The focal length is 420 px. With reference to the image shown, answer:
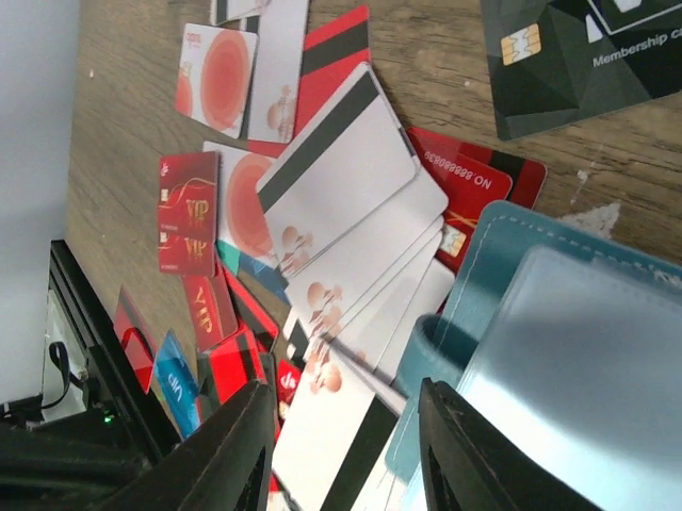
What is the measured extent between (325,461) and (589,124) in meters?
0.164

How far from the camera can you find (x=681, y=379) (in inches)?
3.41

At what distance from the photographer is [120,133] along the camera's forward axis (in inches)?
13.82

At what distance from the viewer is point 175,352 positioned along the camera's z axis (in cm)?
30.2

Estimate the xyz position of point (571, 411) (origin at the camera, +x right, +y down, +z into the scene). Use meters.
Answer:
(0.056, 0.037, 0.098)

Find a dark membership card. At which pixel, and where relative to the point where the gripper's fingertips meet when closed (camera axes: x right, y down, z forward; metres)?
(586, 53), offset (0.066, -0.089, 0.017)

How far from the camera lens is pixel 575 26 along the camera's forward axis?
0.113 metres

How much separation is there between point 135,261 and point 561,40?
1.089ft

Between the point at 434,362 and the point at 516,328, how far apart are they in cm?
3.0

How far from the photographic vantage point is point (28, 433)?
109 millimetres

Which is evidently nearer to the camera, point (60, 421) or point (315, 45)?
point (315, 45)

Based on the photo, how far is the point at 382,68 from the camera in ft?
0.523

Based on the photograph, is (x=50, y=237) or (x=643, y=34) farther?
(x=50, y=237)

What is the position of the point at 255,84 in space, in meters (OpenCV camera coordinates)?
(-0.043, -0.088, 0.213)

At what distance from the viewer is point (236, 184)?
0.231 metres

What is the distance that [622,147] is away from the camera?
0.108 m

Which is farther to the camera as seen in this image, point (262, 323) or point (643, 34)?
point (262, 323)
